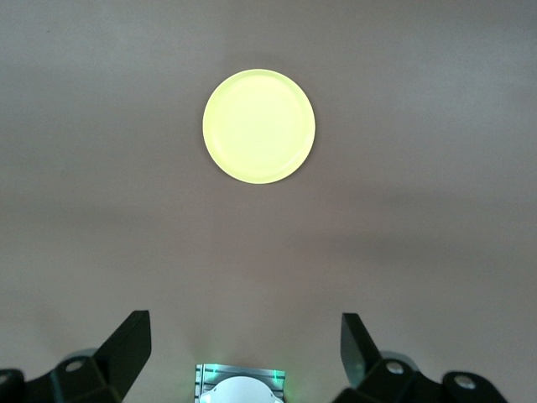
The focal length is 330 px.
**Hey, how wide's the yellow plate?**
Close to 185 mm.

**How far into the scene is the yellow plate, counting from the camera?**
Approximately 543 mm.

